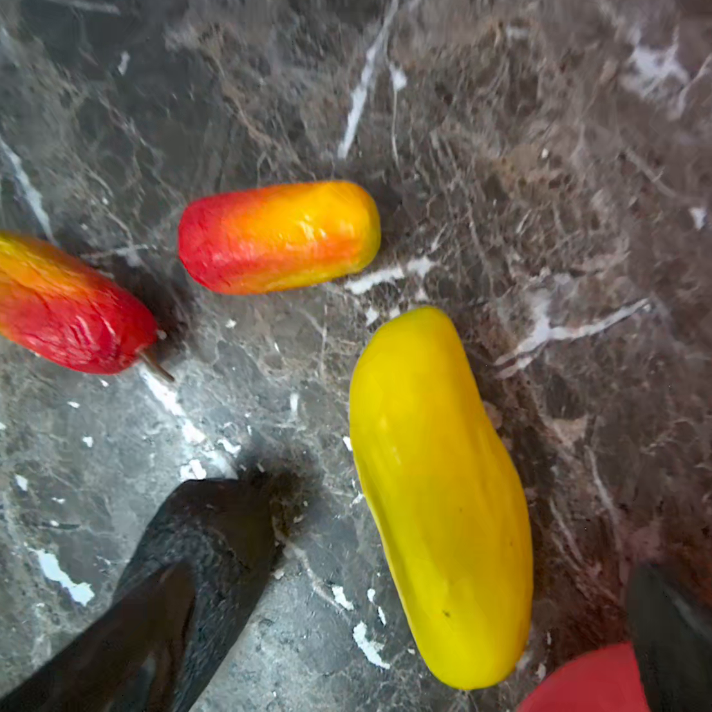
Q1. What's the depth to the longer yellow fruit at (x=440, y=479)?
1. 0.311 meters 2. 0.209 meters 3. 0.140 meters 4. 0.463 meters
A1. 3

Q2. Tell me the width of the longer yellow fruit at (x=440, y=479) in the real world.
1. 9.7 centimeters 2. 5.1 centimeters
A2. 2

